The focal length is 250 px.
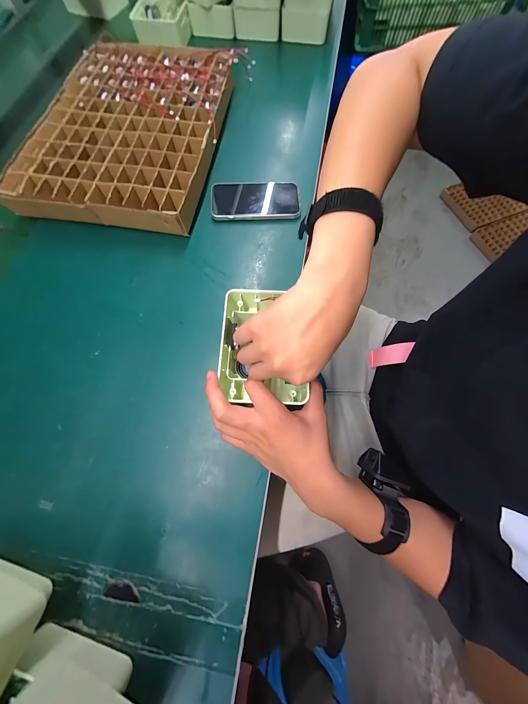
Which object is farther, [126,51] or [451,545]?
[126,51]

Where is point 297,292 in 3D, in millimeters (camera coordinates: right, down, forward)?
(29, -53, 206)

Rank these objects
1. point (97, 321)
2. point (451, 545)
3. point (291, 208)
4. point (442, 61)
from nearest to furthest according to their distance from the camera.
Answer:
point (442, 61) → point (451, 545) → point (97, 321) → point (291, 208)

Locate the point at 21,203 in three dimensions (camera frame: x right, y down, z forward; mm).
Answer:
(-357, -223, 366)

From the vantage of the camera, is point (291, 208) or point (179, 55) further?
point (179, 55)

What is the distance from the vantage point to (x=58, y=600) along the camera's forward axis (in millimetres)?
269

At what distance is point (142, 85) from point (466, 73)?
0.530 meters

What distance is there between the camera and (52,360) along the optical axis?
1.114 feet

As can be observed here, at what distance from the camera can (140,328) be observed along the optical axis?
1.143ft

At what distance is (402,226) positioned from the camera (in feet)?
3.959

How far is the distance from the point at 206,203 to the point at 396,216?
121.4 cm

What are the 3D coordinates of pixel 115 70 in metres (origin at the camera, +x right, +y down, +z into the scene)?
(-0.279, -0.536, 0.449)

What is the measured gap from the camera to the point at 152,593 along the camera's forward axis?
0.883 ft

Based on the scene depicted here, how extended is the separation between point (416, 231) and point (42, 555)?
162.4cm

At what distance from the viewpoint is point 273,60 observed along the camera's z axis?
1.703 feet

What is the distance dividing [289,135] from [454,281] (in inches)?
44.48

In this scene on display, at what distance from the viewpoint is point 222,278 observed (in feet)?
1.222

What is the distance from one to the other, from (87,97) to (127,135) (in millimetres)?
130

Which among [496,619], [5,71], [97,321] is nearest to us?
[496,619]

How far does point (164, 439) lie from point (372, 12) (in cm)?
187.5

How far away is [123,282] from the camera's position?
0.367m

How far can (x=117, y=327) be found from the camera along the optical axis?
349mm

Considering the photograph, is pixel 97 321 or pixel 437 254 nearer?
pixel 97 321
